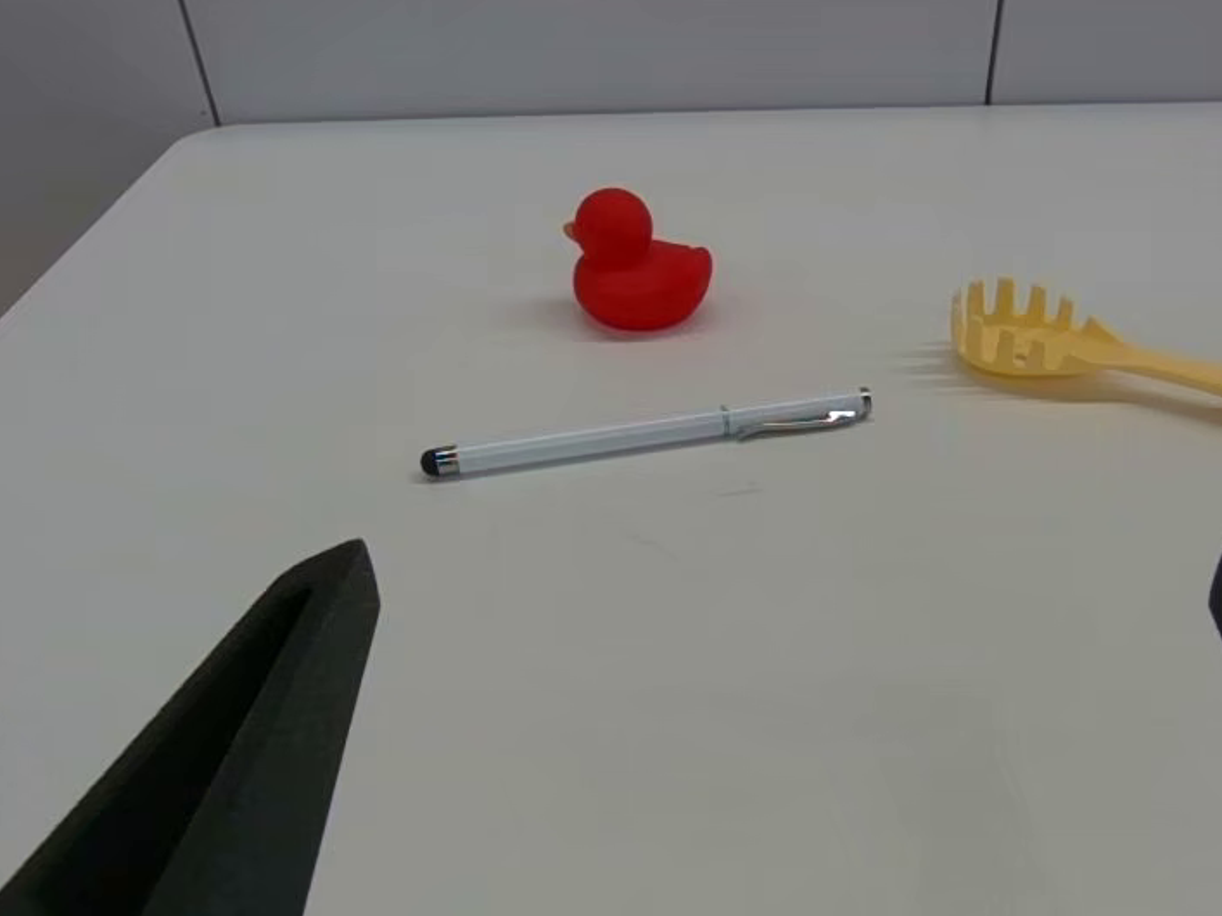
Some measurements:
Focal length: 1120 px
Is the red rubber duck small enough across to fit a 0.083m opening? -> Yes
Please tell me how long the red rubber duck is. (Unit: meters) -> 0.052
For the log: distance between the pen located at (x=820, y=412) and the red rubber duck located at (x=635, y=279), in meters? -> 0.090
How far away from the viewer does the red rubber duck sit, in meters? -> 0.389
